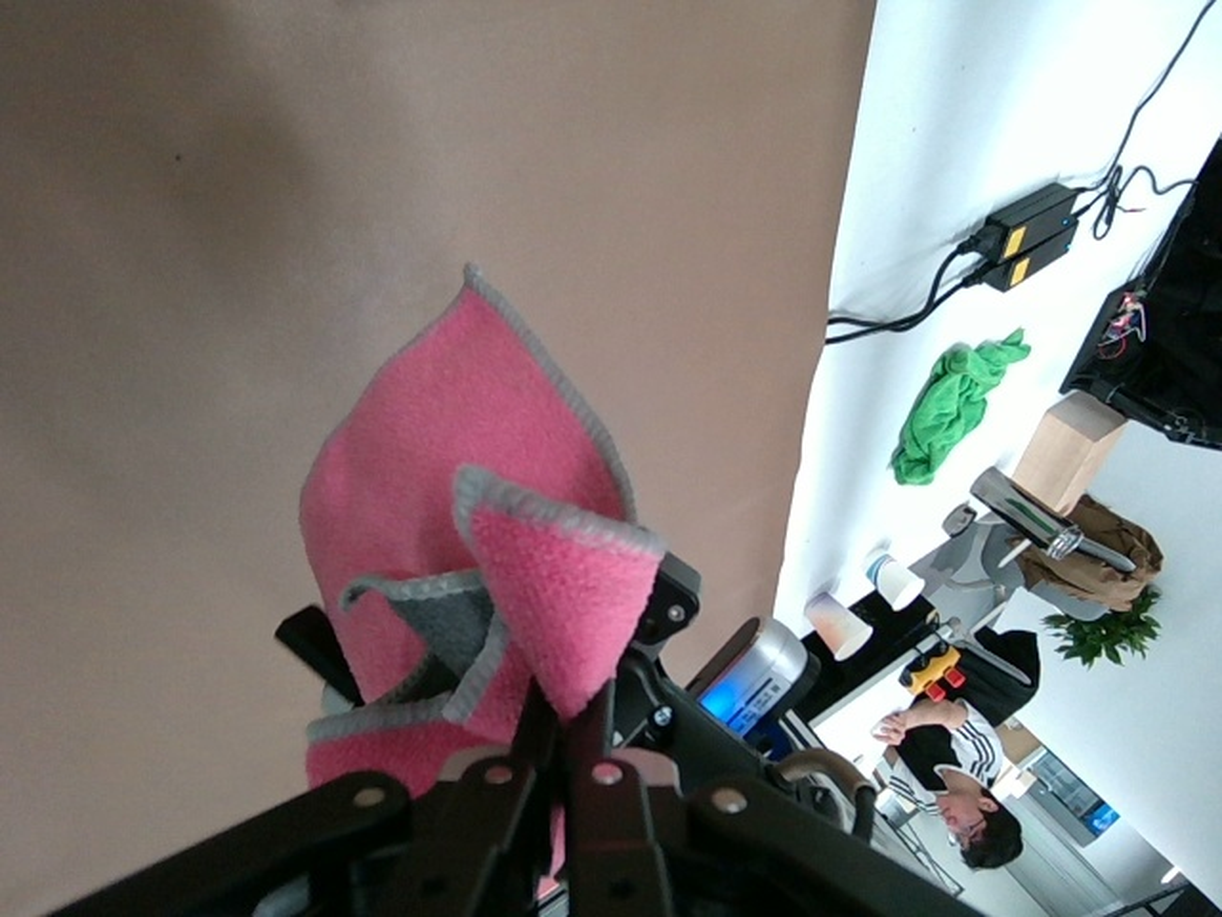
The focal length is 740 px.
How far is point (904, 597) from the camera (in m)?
1.159
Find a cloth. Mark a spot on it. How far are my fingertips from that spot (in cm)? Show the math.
Where the fingertips would meet: pixel (570, 746), depth ≈ 16.4 cm
Cloth: pixel (951, 402), depth ≈ 92.0 cm
Forward = object depth - fingertip depth = 92.0 - 16.4 = 75.6 cm
Right of the fingertips ≈ 42.8 cm
Down from the fingertips ≈ -14.3 cm
Total distance = sqrt(forward^2 + right^2 + down^2) = sqrt(75.6^2 + 42.8^2 + (-14.3)^2) = 88.0 cm
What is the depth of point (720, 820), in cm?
10.5
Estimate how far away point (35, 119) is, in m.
0.296
